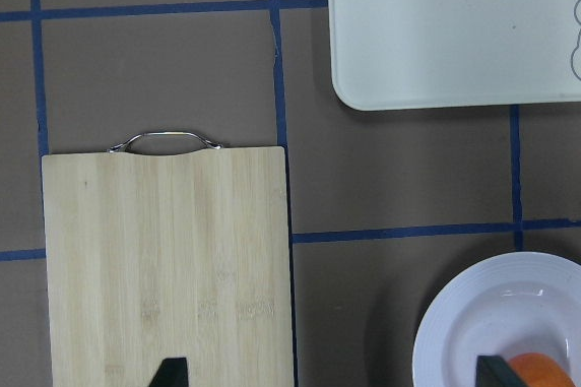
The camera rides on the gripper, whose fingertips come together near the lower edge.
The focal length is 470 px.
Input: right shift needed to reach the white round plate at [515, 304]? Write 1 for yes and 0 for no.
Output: 1
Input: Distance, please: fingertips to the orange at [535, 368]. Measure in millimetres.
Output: 377 millimetres.
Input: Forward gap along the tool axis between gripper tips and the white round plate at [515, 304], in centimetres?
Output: 31.5 centimetres.
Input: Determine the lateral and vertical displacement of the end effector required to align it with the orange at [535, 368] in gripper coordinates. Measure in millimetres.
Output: Right 218 millimetres and down 135 millimetres.
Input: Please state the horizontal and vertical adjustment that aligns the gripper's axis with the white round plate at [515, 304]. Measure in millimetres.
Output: Right 214 millimetres and down 85 millimetres.
